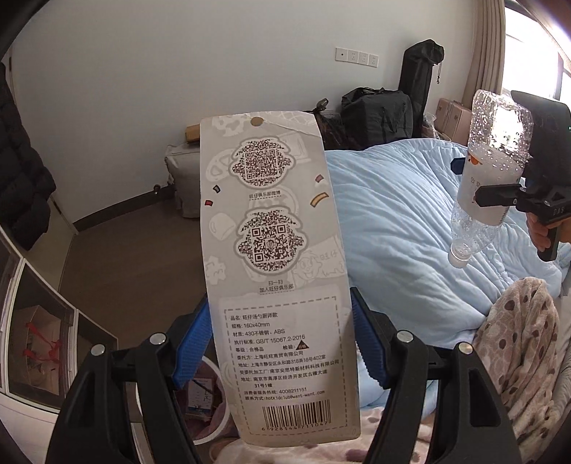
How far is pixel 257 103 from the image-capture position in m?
1.080

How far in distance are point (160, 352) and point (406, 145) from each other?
3.042ft

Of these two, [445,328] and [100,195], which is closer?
[445,328]

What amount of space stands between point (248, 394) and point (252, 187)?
0.107 m

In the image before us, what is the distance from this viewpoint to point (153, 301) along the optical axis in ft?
2.676

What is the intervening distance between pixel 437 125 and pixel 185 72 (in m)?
2.060

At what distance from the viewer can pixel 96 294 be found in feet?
2.602

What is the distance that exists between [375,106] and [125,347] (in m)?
1.721

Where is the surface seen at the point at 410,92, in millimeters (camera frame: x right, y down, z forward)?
(902, -1011, 1192)

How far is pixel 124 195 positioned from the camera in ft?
3.665

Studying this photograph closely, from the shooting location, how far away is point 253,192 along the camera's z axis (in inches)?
4.49

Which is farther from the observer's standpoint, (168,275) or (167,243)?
(167,243)

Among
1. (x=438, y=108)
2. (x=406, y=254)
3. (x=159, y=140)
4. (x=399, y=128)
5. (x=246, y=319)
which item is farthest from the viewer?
(x=438, y=108)

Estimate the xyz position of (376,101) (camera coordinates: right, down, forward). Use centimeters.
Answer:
(52.3, -75.8, 105.3)

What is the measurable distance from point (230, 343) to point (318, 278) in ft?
0.175

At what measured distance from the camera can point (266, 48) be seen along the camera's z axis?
860 millimetres

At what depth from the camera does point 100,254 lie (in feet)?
3.158

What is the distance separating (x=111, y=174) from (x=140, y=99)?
0.474m

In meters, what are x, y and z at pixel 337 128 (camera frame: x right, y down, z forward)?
(0.316, -0.629, 1.223)

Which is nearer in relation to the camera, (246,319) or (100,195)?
(246,319)

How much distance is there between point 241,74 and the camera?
0.929m

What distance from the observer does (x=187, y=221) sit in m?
1.143

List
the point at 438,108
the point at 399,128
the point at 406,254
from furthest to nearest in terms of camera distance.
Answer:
the point at 438,108 → the point at 399,128 → the point at 406,254
